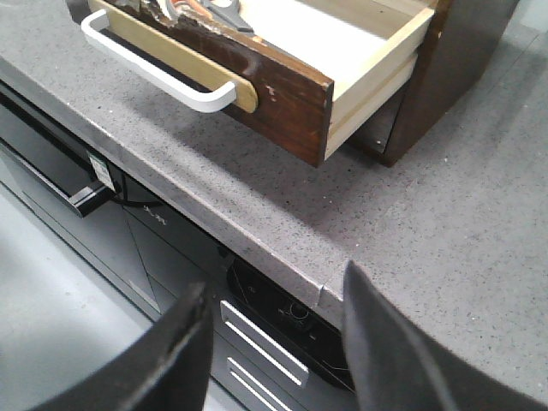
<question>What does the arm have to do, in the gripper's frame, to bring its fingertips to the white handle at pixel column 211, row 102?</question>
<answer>0.048 m to the left / 0.026 m up / 0.217 m forward</answer>
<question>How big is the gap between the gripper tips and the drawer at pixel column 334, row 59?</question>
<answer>0.327 m</answer>
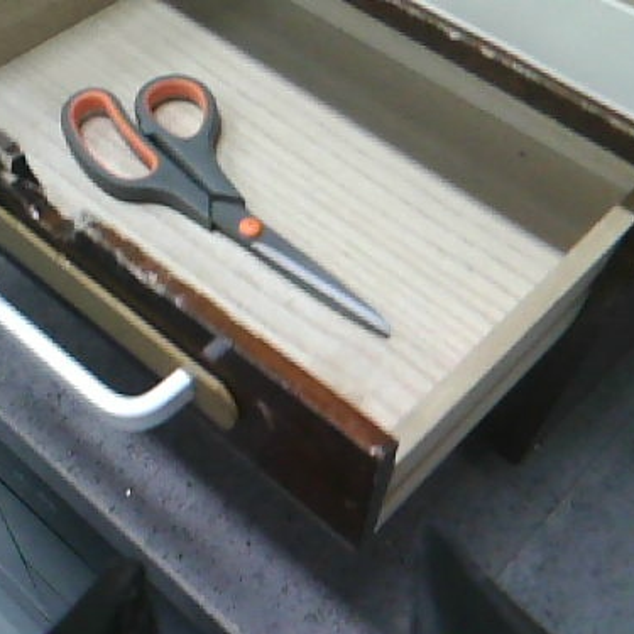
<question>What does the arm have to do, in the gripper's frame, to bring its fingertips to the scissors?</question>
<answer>0.045 m to the left / 0.026 m up / 0.294 m forward</answer>
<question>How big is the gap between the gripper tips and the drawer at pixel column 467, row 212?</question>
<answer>0.309 m</answer>
